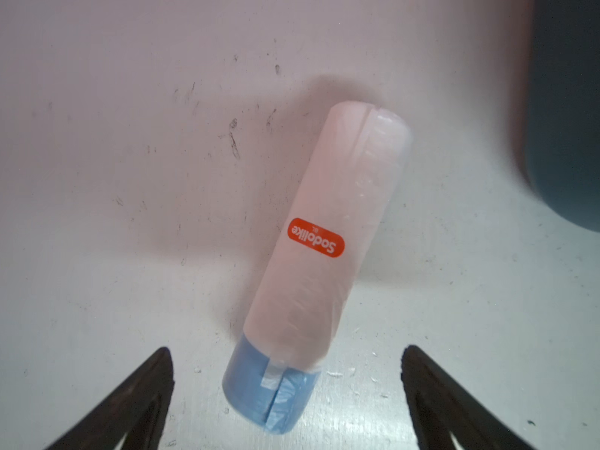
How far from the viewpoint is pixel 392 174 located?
12.1 cm

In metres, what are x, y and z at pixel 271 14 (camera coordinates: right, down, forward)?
(-0.019, -0.127, 0.159)

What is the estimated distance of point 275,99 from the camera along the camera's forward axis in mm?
158

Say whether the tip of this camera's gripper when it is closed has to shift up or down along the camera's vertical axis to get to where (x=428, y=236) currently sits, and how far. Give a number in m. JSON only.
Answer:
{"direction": "up", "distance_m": 0.043}

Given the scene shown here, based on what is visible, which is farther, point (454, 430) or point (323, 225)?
point (323, 225)

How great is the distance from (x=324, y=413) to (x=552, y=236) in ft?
0.521

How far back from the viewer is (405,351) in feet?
0.318

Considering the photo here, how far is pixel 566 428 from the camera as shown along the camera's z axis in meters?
0.146

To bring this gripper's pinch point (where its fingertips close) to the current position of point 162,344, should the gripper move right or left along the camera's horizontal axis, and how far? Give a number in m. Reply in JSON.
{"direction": "left", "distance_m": 0.083}

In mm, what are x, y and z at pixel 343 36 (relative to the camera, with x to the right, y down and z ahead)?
(26, -109, 156)

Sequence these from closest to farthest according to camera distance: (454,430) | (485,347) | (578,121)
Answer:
(454,430), (578,121), (485,347)

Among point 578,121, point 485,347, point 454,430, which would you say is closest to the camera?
point 454,430

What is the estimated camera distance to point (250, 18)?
16.0 centimetres

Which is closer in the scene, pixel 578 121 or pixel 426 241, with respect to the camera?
pixel 578 121

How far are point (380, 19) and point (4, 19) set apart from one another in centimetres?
26.9

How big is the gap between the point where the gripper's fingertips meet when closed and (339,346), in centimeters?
6.7

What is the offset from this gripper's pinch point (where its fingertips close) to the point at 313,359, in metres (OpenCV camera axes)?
(0.012, 0.007, 0.018)

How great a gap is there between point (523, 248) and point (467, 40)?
116mm

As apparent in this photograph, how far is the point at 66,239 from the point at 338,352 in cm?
19.5

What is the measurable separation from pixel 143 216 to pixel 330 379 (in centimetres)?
15.3

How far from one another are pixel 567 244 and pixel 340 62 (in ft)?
0.523

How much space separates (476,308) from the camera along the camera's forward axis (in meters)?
0.149

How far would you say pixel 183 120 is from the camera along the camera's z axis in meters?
0.161

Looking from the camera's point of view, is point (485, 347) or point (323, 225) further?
point (485, 347)

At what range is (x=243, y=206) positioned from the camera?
0.158 meters

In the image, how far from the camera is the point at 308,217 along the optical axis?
0.399 feet

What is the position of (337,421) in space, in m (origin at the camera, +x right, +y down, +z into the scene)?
(0.021, 0.109, 0.153)
